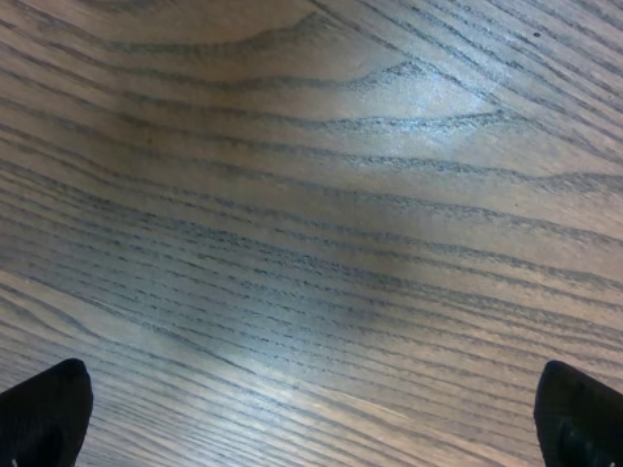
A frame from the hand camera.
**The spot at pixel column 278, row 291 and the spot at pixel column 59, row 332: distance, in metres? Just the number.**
0.086

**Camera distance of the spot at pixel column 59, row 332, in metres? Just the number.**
0.160

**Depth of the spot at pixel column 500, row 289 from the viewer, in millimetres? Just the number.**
156

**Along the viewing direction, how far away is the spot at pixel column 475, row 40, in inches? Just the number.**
5.0

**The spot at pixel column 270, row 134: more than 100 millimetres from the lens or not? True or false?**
True.

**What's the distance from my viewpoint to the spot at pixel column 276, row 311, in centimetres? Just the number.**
15.8

